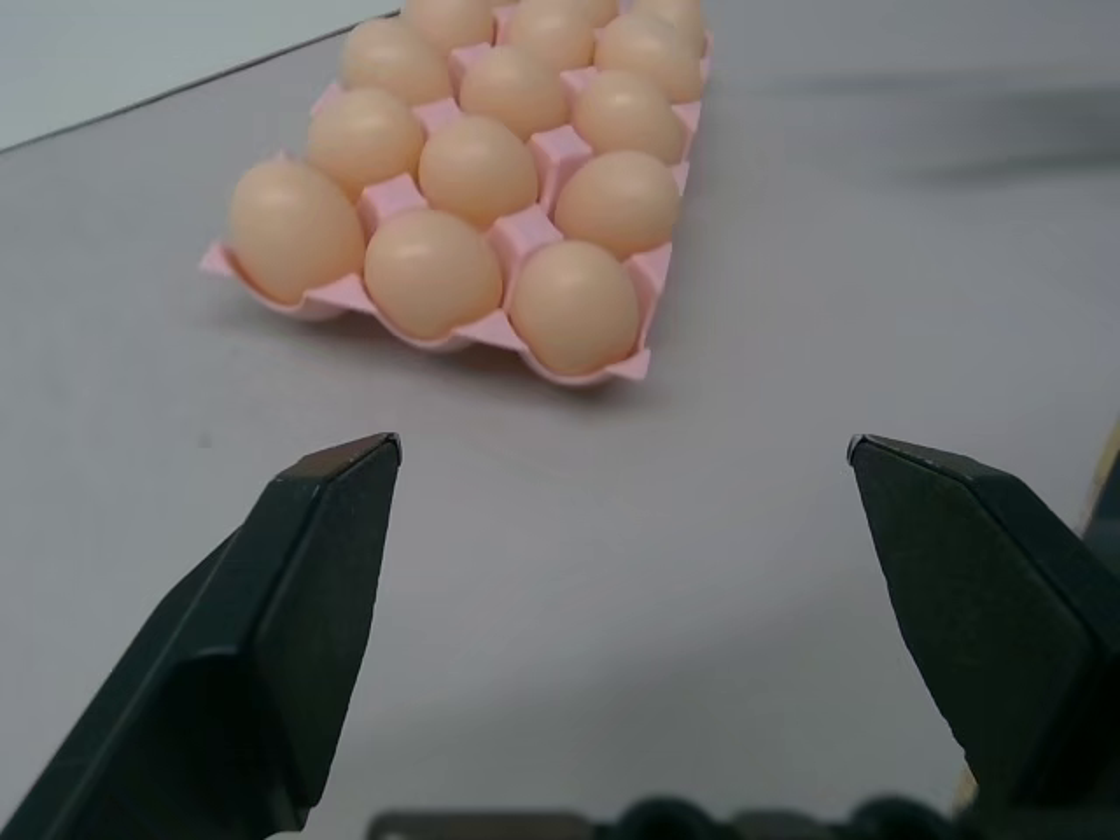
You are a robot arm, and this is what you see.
> Does the egg at (298, 240) surpass 1 in in width?
yes
> How far from the camera would you say the egg at (298, 240) is? Tell me briefly.
8 in or so.
